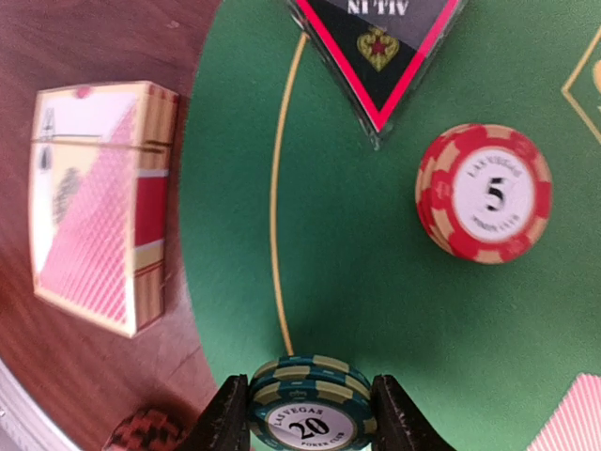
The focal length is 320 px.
What depth does the camera see pixel column 208, row 272 at in millimeters? No need to be exact. Format: JSON
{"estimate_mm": 112}
What depth does the camera see pixel column 150, row 116 at in millimeters? No need to be exact. Format: JSON
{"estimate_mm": 95}
If you stretched a string from pixel column 390, row 136 straight to pixel column 109, row 170, how long would it be in millimeters? No need to be exact. Format: JSON
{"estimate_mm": 94}
Camera distance of pixel column 390, row 136 in millimeters? No need to be exact. Format: JSON
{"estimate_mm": 95}
How far apart, point to point, are pixel column 208, row 272 and pixel column 198, row 209 in millimeters? No need to be exact. Format: JSON
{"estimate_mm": 23}
Guess how far pixel column 198, row 209 is from the lens. Answer in millimeters. No need to be exact. Format: JSON
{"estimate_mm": 109}
